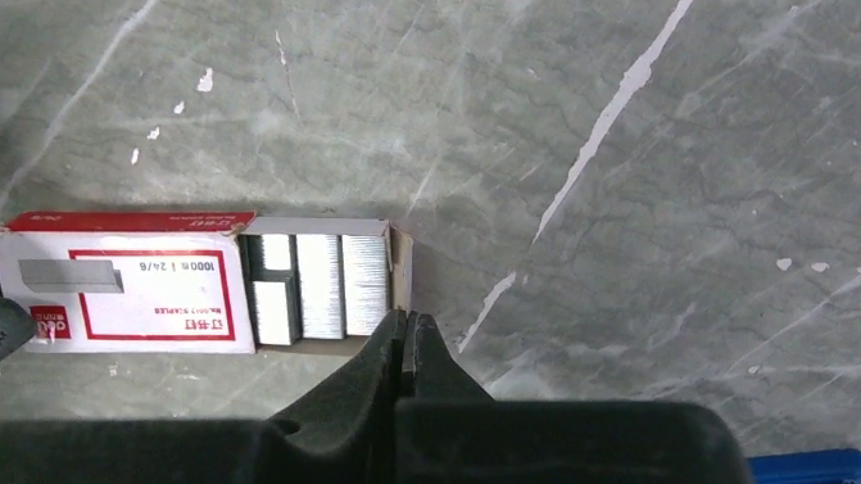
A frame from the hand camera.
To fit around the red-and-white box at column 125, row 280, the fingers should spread 39 mm.
